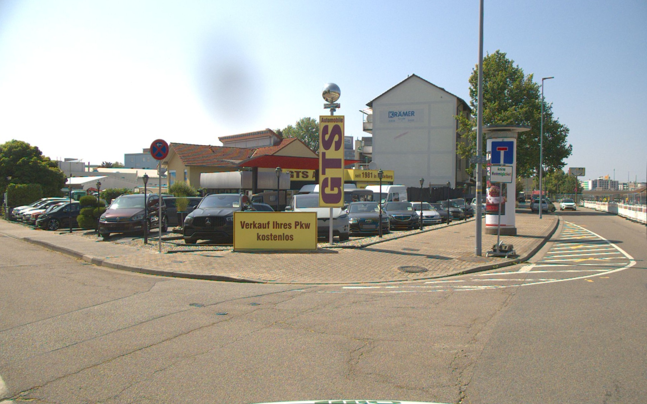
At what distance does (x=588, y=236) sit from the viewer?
2327 cm

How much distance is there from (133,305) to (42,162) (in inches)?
1824

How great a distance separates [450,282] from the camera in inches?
432

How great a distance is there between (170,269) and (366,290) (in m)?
4.99

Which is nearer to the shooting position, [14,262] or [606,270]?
[606,270]

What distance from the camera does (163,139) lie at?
52.3 ft

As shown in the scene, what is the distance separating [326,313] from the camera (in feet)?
25.3

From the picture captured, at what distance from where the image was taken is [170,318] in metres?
7.27

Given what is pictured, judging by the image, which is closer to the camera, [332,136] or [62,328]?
[62,328]

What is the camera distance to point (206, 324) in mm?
6835

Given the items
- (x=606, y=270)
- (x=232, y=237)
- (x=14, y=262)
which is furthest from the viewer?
(x=232, y=237)

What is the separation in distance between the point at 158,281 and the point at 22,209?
1363 inches

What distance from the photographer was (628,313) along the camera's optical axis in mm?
7571

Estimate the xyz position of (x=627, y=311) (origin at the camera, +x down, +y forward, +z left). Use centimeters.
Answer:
(151, 765, -420)

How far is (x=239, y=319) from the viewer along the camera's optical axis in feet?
24.3

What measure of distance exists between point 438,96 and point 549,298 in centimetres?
5665

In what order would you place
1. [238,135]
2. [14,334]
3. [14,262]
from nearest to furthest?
[14,334] < [14,262] < [238,135]

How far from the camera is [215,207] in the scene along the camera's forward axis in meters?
18.7

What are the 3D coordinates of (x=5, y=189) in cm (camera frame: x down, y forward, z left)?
(-76, 4581, 2720)

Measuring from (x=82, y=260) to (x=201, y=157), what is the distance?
39.9 meters

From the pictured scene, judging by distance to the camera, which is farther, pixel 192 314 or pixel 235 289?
pixel 235 289

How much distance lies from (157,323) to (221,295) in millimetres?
2387

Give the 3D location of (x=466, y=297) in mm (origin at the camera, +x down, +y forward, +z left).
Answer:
(1589, 9205, -2331)
